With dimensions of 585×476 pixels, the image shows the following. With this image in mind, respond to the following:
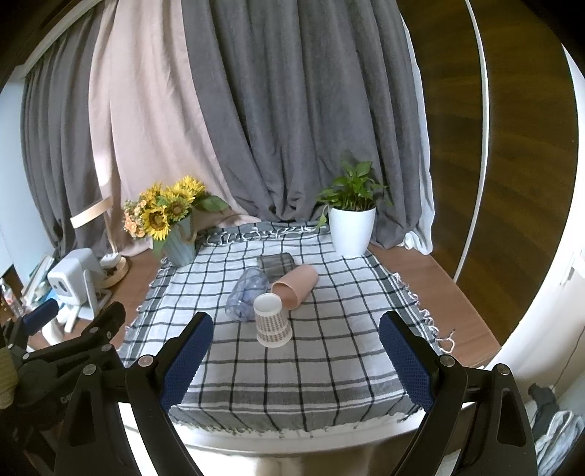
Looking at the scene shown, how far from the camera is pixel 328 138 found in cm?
64.2

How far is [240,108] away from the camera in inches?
22.55

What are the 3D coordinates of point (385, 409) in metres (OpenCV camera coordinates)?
(0.169, 0.292, 0.317)

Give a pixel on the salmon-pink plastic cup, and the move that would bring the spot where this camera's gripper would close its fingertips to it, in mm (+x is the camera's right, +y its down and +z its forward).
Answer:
(296, 286), offset (2, 37, 348)

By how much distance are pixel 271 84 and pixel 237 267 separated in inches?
22.73

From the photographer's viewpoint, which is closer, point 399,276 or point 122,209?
point 399,276

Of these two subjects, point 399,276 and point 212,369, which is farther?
point 399,276

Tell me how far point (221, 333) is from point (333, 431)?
0.321m

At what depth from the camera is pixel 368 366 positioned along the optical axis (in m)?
0.355

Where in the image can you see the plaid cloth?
[329,366]

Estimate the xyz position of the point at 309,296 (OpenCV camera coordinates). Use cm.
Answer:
(3.5, 10.8, 53.3)

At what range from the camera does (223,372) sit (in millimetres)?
364

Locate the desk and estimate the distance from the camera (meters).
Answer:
(438, 278), 0.547 meters

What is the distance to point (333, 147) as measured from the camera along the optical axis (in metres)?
0.647

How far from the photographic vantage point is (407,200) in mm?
597

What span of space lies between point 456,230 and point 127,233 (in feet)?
3.949

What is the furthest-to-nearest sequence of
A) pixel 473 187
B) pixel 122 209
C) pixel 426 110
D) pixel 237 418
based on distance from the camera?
pixel 122 209, pixel 426 110, pixel 473 187, pixel 237 418

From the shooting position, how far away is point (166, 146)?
2.014 ft

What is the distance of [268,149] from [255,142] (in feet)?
0.153

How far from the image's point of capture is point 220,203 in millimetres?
694
